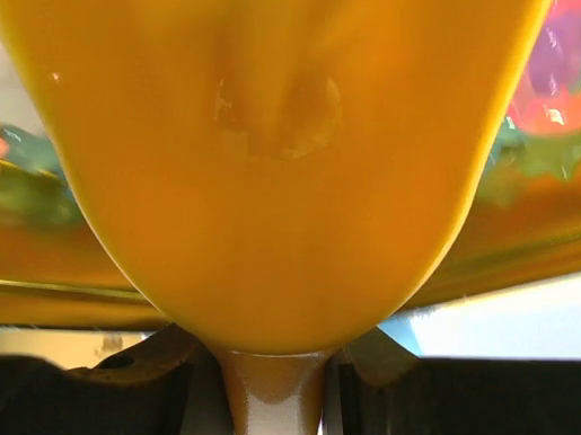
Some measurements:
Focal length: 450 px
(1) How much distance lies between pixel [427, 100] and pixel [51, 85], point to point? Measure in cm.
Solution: 5.4 cm
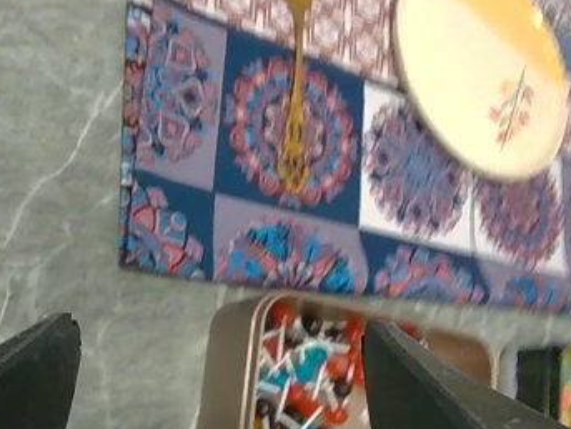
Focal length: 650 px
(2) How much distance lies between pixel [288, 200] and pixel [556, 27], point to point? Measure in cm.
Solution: 39.0 cm
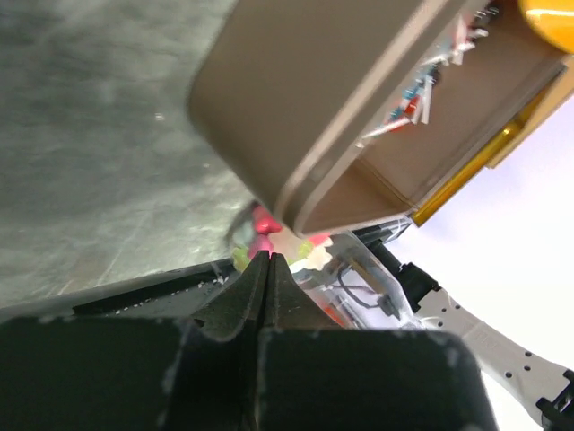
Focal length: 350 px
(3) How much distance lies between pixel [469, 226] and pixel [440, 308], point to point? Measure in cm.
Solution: 35.0 cm
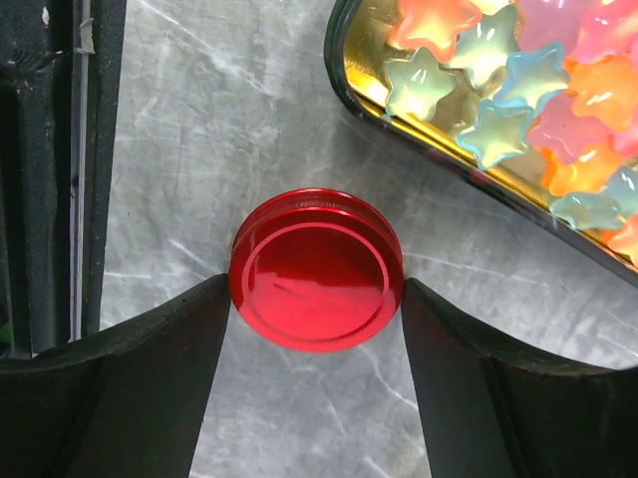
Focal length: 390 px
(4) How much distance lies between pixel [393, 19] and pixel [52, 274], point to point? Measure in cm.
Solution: 15.3 cm
